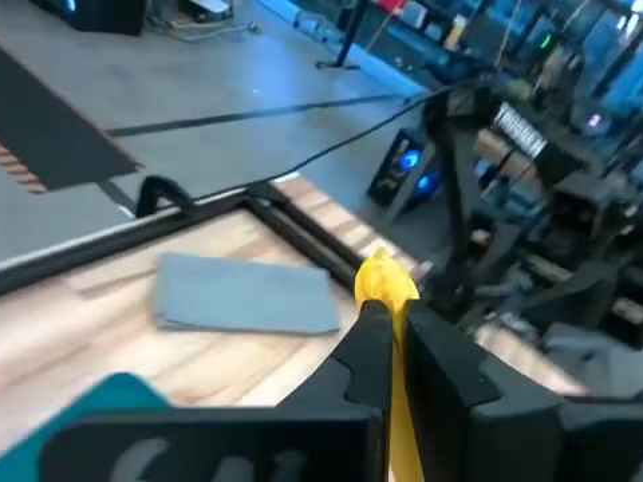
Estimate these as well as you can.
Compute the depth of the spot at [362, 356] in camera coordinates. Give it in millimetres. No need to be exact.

74

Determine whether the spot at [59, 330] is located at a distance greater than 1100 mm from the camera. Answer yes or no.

no

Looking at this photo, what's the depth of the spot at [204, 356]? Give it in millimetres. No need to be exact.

500

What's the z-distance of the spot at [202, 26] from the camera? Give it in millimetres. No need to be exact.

3926

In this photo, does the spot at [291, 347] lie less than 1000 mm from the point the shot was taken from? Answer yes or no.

yes

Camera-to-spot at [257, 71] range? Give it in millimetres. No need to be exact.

3708

